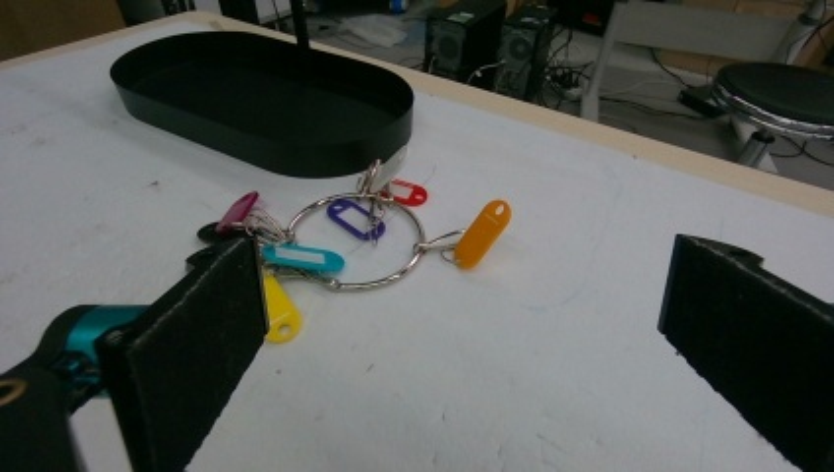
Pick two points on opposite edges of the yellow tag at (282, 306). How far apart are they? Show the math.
Real span ≈ 2.9 cm
Endpoints: (282, 287), (284, 340)
Apparent span = sqrt((284 - 282)^2 + (340 - 287)^2) = 53 px
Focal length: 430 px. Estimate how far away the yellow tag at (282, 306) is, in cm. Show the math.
Distance = focal length * real span / apparent span = 430 * 2.9 / 53 = 23.5 cm
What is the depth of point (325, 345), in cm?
22.2
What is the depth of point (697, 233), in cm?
29.6
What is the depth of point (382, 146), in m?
0.331
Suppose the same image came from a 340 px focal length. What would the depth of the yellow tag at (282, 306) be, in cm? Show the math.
Distance = focal length * real span / apparent span = 340 * 2.9 / 53 = 18.6 cm
